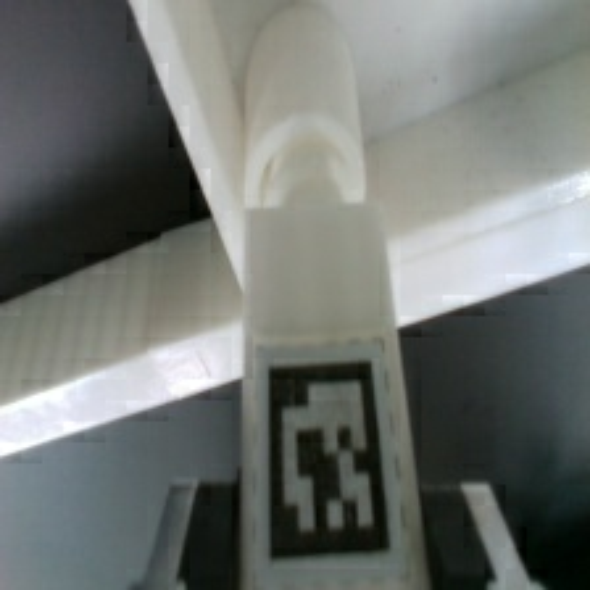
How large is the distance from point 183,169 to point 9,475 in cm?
19.9

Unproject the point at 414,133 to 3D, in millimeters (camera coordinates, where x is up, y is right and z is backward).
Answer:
(29, 37, -135)

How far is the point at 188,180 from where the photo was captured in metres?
0.150

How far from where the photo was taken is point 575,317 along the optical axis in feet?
0.678

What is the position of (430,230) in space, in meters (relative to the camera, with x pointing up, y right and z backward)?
(0.010, 0.039, -0.123)

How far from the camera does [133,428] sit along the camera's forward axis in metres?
0.237

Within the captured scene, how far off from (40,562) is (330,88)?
349 millimetres

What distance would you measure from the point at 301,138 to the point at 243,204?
25 millimetres

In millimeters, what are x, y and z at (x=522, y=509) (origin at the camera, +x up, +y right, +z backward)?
(-99, 179, -334)

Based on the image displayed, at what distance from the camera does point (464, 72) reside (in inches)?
5.05

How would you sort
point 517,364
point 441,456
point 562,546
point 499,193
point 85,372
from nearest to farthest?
point 499,193 → point 85,372 → point 517,364 → point 441,456 → point 562,546

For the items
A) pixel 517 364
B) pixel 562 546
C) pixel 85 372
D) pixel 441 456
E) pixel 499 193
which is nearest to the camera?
pixel 499 193

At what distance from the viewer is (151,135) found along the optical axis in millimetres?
139

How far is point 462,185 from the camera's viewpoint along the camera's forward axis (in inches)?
4.87

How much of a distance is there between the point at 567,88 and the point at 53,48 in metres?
0.152

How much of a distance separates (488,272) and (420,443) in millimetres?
146

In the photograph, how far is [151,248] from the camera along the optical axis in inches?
6.39

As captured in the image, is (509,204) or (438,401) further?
(438,401)

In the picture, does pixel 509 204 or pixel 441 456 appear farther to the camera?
pixel 441 456

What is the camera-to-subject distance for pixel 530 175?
11.9 cm

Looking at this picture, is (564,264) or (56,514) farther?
(56,514)

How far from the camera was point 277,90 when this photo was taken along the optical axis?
105 mm
